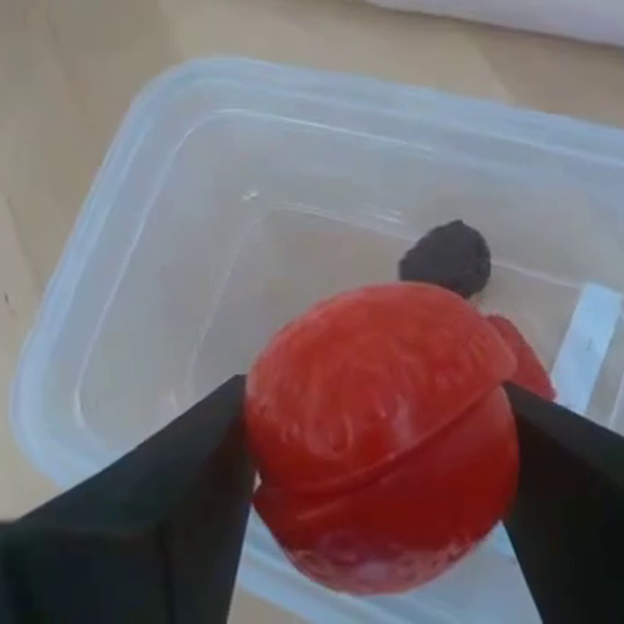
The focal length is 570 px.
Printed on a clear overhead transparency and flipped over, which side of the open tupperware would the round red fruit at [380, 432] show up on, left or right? Left.
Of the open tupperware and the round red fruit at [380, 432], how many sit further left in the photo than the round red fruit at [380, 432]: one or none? One.
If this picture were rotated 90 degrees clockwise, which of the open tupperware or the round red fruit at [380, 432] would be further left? The round red fruit.
